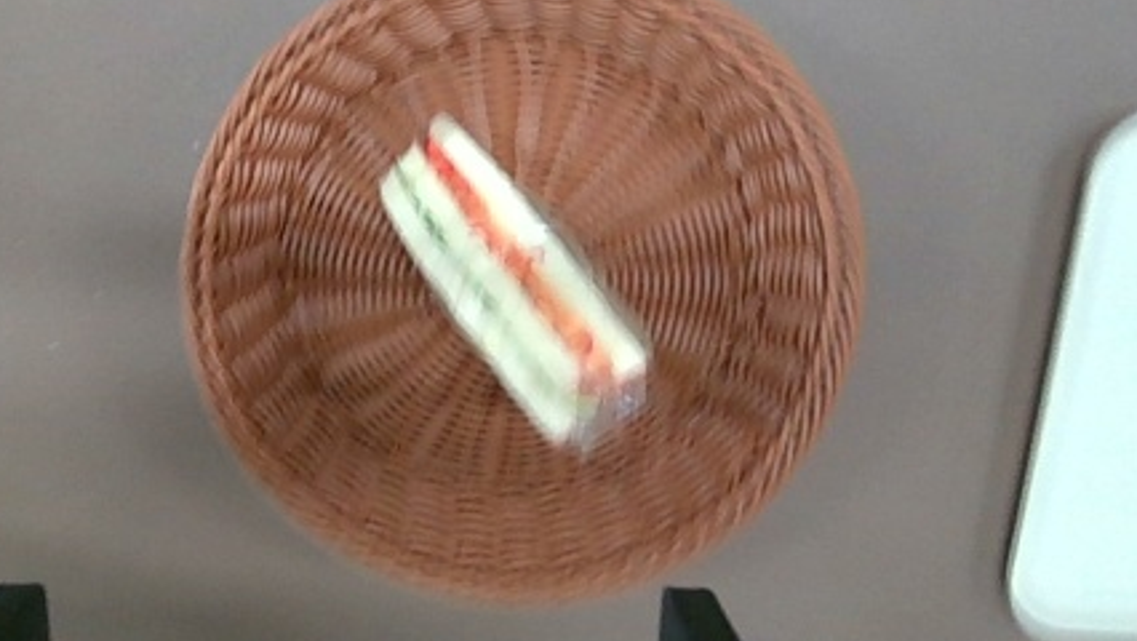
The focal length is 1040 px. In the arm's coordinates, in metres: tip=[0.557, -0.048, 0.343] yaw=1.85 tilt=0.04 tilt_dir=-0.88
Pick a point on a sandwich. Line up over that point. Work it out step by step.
Sandwich: at (511, 281)
Where the gripper would land: (431, 283)
Gap right in the picture ≈ 0.032 m
Gap up in the picture ≈ 0.003 m
Picture right, in the arm's axes = (cos(yaw), sin(yaw)) = (cos(1.85), sin(1.85)) = (-0.276, 0.961)
Picture up, in the arm's axes = (-sin(yaw), cos(yaw)) = (-0.961, -0.276)
Move = gap right × picture right + gap up × picture up = 0.032 × (-0.276, 0.961) + 0.003 × (-0.961, -0.276) = (-0.012, 0.030) m
New position = tip + move = (0.557, -0.048) + (-0.012, 0.030) = (0.545, -0.018) m
Distance to move = √((-0.012)² + 0.030²) = 0.032 m
Lined up before the move (within 0.02 m)? 0.032 ≥ 0.02, so no
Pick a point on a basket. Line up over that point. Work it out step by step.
Basket: at (300, 391)
Where the gripper would land: (431, 283)
Gap right in the picture ≈ -0.065 m
Gap up in the picture ≈ -0.065 m
Picture right, in the arm's axes = (cos(yaw), sin(yaw)) = (cos(1.85), sin(1.85)) = (-0.276, 0.961)
Picture up, in the arm's axes = (-sin(yaw), cos(yaw)) = (-0.961, -0.276)
Move = gap right × picture right + gap up × picture up = -0.065 × (-0.276, 0.961) + (-0.065) × (-0.961, -0.276) = (0.080, -0.045) m
New position = tip + move = (0.557, -0.048) + (0.080, -0.045) = (0.637, -0.093) m
Distance to move = √(0.080² + (-0.045)²) = 0.092 m
Lined up before the move (within 0.02 m)? 0.092 ≥ 0.02, so no
